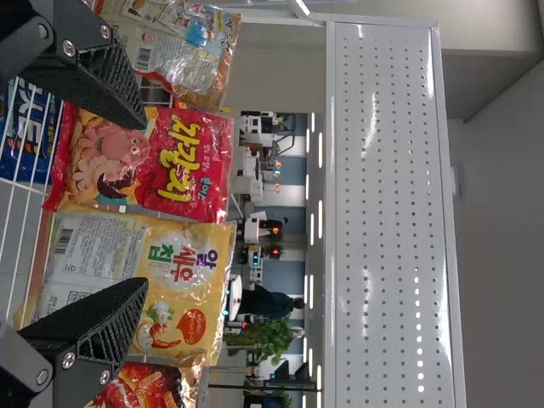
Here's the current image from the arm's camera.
Operator: Less than 0.7 m between the lens and the panel at pixel column 391, row 213? (Y/N)
Robot: Y.
Operator: What's the distance from my viewpoint to the spot at column 171, row 211 (m)? Round it.
Robot: About 0.44 m from the camera.
Operator: Kindly provide the distance between the spot at column 326, row 187 and the panel at pixel column 391, row 213. Measure in m. Round it.
Robot: ~0.10 m
Operator: Please determine whether the spot at column 135, row 137 is closer to the camera than the spot at column 496, row 38. (Y/N)
Robot: Y.
Operator: From the spot at column 200, row 281, how far is the spot at column 135, row 137 (m)? Round it.
Robot: Just about 0.20 m.
